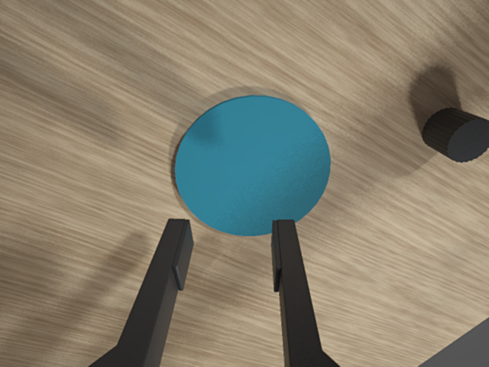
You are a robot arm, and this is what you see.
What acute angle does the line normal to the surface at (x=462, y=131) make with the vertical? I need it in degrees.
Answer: 1 deg
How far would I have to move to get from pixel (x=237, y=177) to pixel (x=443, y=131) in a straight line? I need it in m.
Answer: 0.105 metres
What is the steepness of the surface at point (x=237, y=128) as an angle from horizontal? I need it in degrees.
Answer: 0 deg
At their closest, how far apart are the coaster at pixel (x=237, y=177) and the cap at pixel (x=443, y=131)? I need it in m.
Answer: 0.051 metres
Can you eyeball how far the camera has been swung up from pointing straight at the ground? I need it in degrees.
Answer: 30 deg
